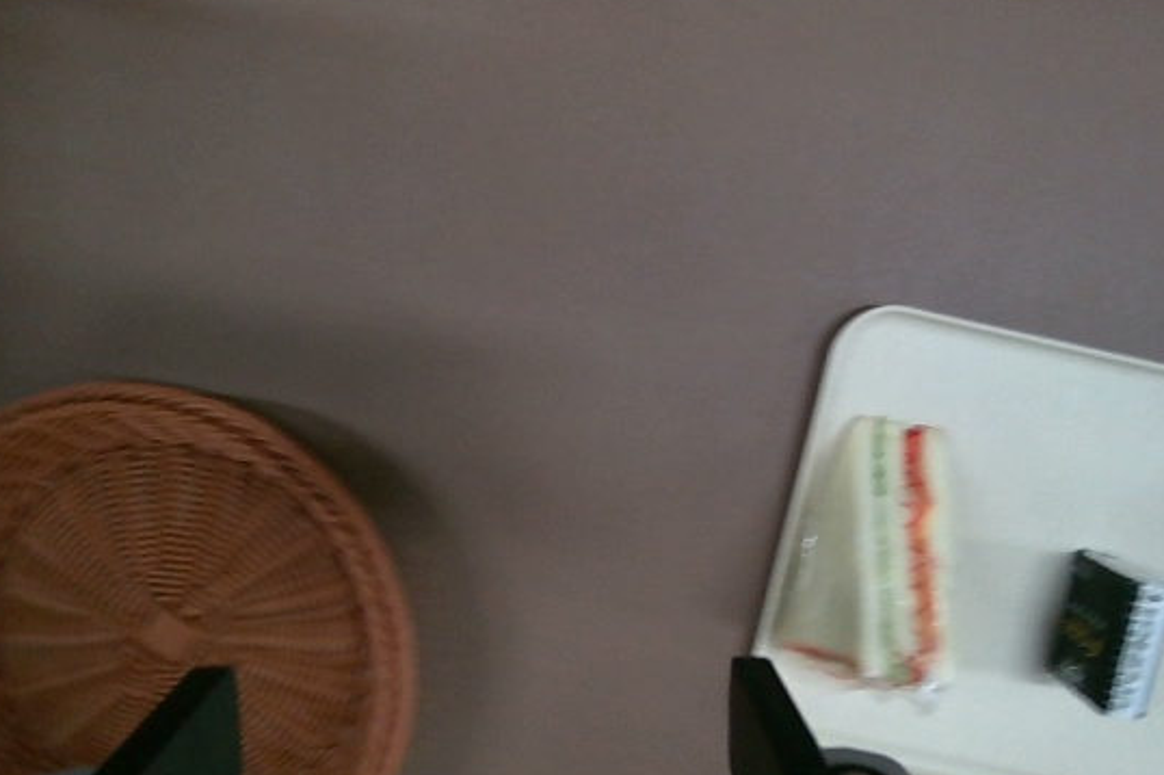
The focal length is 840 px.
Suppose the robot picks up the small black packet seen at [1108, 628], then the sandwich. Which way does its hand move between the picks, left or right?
left
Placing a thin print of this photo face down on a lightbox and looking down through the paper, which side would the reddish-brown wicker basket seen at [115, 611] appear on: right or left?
right
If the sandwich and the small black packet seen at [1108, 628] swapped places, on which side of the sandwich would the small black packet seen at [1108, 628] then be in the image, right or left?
left
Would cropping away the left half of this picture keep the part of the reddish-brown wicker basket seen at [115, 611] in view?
no
